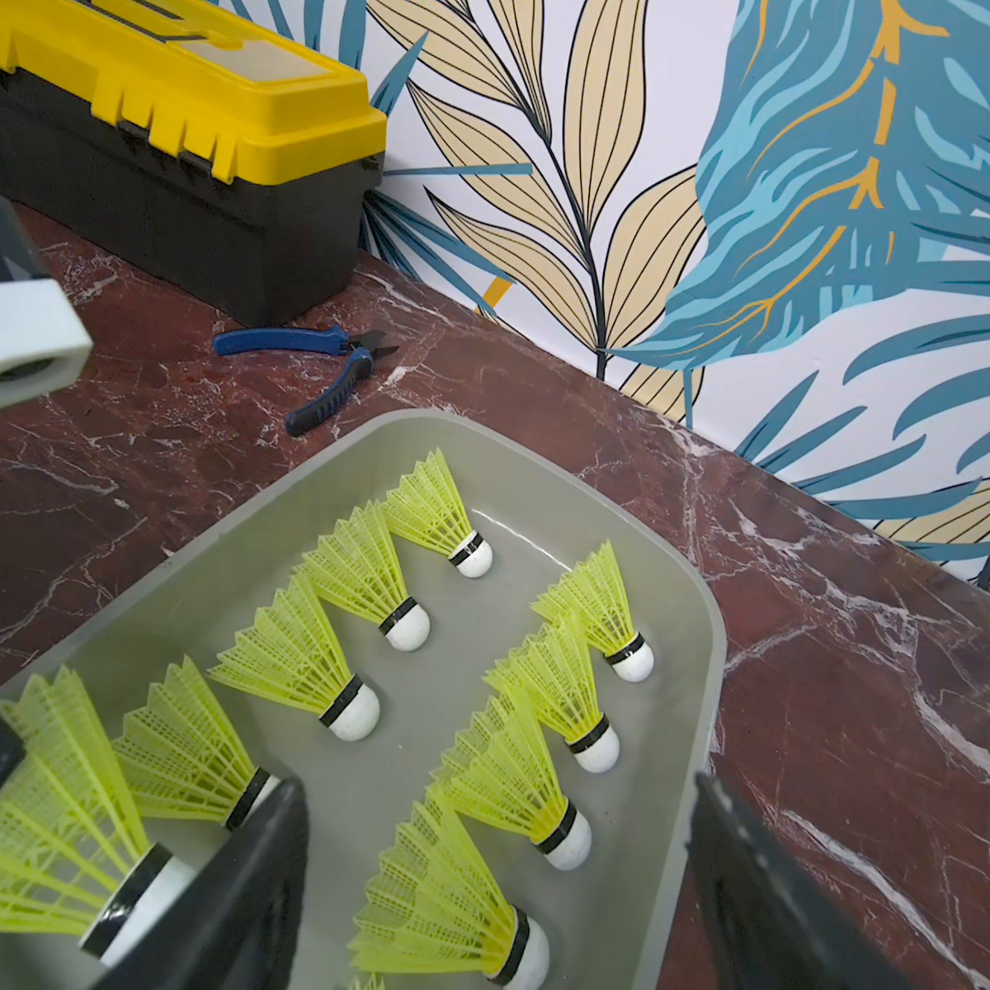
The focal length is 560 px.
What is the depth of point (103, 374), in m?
0.415
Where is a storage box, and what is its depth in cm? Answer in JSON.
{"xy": [150, 118], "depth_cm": 39.2}
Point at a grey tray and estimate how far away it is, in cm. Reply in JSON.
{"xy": [601, 909], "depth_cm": 25.6}
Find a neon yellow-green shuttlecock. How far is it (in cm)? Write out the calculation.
Pixel: (282, 662)
Opposite edges: (253, 622), (372, 727)
Apparent size = sqrt((372 - 253)**2 + (727 - 622)**2) = 159 px
Actual size ~ 7.7 cm
Distance = focal length * actual size / apparent size = 560 * 7.7 / 159 = 27.1 cm
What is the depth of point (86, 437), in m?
0.375
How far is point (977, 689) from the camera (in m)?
0.444
